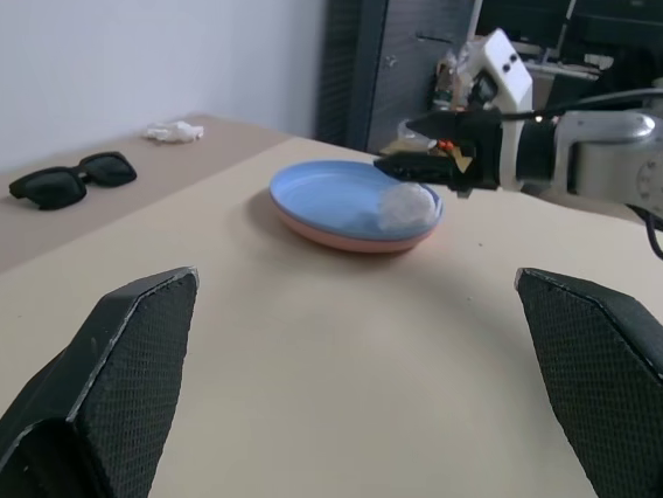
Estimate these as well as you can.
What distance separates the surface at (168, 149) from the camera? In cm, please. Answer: About 66.1 cm.
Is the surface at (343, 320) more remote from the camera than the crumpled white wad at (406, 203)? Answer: No.
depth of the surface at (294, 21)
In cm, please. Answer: About 99.1 cm.
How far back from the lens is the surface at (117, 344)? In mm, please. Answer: About 66 mm.
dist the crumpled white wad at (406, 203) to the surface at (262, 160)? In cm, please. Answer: About 27.3 cm.
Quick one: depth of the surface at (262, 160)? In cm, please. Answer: About 65.7 cm.
